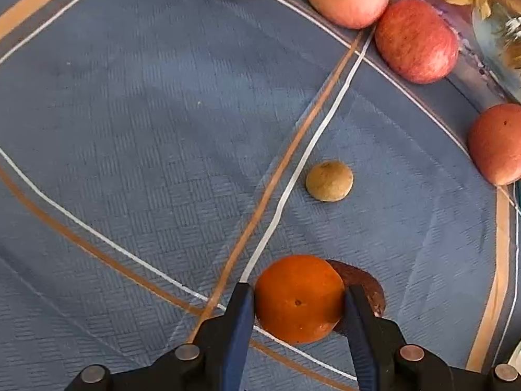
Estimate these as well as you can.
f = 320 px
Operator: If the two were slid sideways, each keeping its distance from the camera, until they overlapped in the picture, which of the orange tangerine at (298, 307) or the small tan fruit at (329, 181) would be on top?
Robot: The orange tangerine
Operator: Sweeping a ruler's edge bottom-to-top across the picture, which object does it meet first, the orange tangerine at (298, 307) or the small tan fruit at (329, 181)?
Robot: The orange tangerine
